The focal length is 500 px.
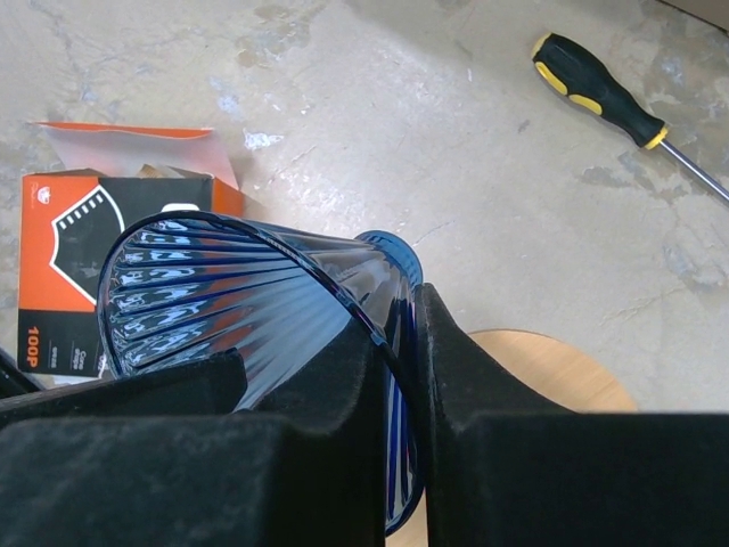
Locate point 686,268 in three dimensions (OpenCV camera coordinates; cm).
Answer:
(22.0, -0.4, 32.0)

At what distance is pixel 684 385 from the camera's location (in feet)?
1.039

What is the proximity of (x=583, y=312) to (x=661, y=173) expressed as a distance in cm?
11.0

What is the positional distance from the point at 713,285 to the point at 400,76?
262mm

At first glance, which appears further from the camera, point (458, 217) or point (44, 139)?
point (44, 139)

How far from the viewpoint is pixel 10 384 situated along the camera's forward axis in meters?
0.376

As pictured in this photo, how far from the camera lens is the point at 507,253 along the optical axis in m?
0.340

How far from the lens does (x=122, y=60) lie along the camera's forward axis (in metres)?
0.393

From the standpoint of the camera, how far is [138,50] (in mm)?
392

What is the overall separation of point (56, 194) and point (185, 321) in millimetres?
234

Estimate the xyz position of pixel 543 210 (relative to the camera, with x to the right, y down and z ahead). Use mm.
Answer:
(126, -44, 338)

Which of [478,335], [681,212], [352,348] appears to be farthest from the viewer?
[681,212]

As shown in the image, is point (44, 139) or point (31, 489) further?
point (44, 139)

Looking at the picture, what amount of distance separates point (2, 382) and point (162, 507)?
1.403 feet

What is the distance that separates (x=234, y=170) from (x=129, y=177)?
0.229 ft

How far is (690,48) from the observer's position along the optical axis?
32.7cm

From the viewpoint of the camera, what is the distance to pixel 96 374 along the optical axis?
1.055 ft

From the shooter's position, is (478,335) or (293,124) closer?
(478,335)

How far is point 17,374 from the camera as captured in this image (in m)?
0.384

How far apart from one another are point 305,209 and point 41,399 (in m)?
0.254

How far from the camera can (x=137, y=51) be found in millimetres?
392

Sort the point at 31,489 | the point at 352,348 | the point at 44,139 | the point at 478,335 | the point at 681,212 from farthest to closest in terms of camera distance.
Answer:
1. the point at 44,139
2. the point at 681,212
3. the point at 478,335
4. the point at 352,348
5. the point at 31,489

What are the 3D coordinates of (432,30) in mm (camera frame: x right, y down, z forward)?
(50, -176, 357)
